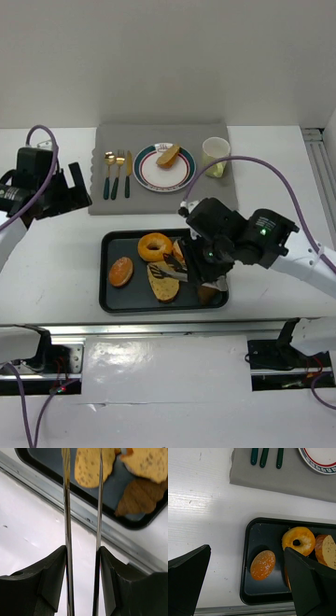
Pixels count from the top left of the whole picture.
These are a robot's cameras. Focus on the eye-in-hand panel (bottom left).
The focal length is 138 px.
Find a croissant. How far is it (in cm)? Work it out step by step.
Position in the image: (139, 498)
Edge pixels: (142, 478), (146, 513)
Apparent size = sqrt((146 - 142)^2 + (513 - 478)^2) = 35 px
Real size: about 6.7 cm
Depth = focal length * real size / apparent size = 138 * 6.7 / 35 = 26.4 cm
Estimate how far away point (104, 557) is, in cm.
10.9
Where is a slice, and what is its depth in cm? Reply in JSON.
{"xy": [86, 465], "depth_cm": 26.8}
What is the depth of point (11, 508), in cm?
38.4
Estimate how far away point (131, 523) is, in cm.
31.6
